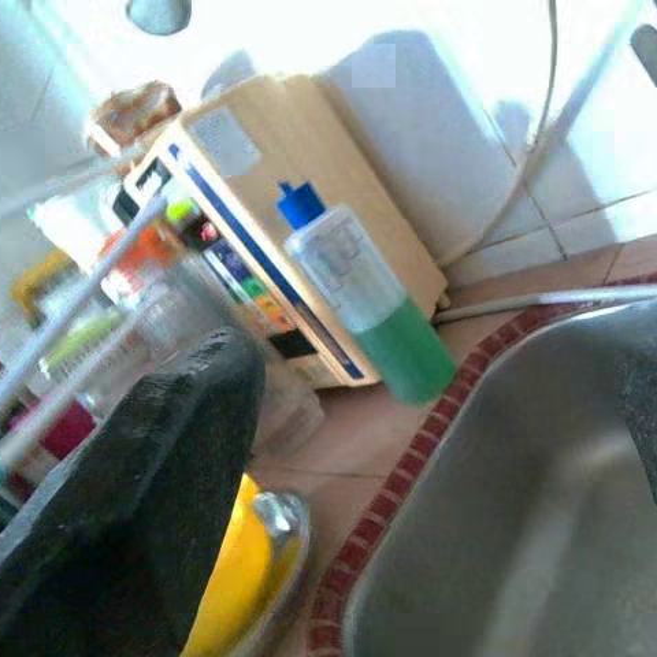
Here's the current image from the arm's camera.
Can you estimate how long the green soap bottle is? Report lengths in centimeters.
20.3 centimeters
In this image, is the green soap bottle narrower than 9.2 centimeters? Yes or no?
yes
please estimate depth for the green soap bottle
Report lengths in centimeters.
42.0 centimeters
